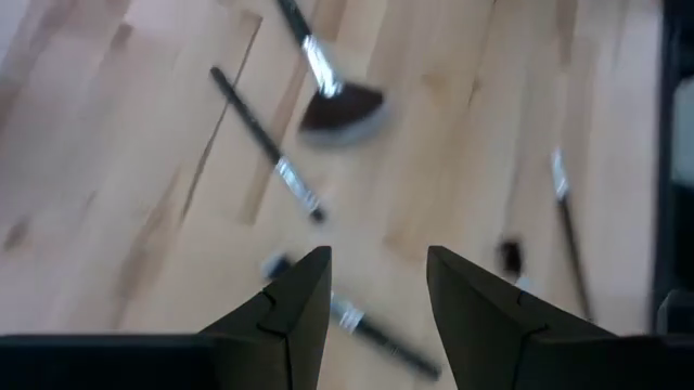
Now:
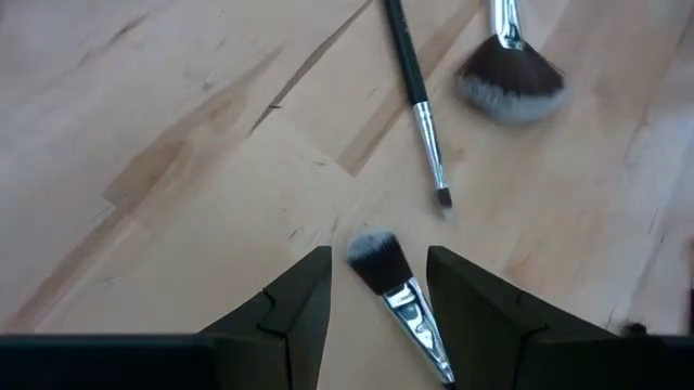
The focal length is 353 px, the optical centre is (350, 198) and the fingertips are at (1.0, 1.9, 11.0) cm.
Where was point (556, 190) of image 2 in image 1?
[411, 171]
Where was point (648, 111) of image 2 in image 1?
[478, 76]
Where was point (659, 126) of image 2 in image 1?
[487, 86]
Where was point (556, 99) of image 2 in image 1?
[380, 112]
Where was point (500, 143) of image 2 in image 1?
[353, 158]
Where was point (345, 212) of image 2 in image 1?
[254, 250]
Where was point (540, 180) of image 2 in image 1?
[394, 170]
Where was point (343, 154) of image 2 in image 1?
[239, 214]
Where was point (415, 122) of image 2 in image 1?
[283, 173]
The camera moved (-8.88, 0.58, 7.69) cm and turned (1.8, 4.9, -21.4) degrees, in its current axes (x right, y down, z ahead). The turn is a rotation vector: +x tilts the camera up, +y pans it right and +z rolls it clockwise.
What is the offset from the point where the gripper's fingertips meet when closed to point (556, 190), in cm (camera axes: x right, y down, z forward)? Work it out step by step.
In image 1: (411, 171)
Lens distortion: small
With the camera's turn undone = (411, 171) rotated by (-1.8, -4.9, 21.4) degrees = (384, 200)
Disparity in x = 384 - 556 = -172 px
Pixels from centre = 384 - 350 = 34 px
Depth = (focal length · move right - pixels from centre · move ahead) / disparity = (353 · (-8.88) - 34 · 7.69) / (-172) = (-3134.64 - 261.46) / (-172) = -3396.1 / (-172) = 19.7 cm
Right of the camera ≈ 11.7 cm
Down from the camera ≈ -0.5 cm
From the fingertips = (right, down, depth) - fingertips = (11.7, -0.5, 19.7) - (1.0, 1.9, 11.0) = (10.7, -2.4, 8.7) cm
Between the fingers? no
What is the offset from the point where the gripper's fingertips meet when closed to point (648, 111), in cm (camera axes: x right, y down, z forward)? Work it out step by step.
In image 1: (478, 76)
Lens distortion: small
With the camera's turn undone = (478, 76) rotated by (-1.8, -4.9, 21.4) degrees = (476, 139)
Disparity in x = 476 - 648 = -172 px
Pixels from centre = 476 - 350 = 126 px
Depth = (focal length · move right - pixels from centre · move ahead) / disparity = (353 · (-8.88) - 126 · 7.69) / (-172) = (-3134.64 - 968.94) / (-172) = -4103.58 / (-172) = 23.9 cm
Right of the camera ≈ 20.6 cm
Down from the camera ≈ -6.0 cm
From the fingertips = (right, down, depth) - fingertips = (20.6, -6.0, 23.9) - (1.0, 1.9, 11.0) = (19.6, -7.9, 12.9) cm
Between the fingers? no
